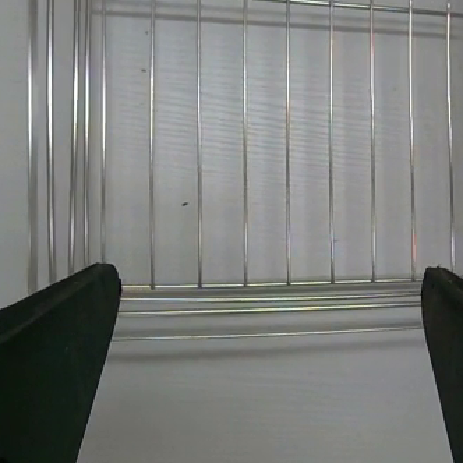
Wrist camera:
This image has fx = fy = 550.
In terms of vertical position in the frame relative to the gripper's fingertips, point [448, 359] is further down.
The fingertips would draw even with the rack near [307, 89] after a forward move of 10 inches.
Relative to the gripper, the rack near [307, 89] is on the right.
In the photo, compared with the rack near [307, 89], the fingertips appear lower.
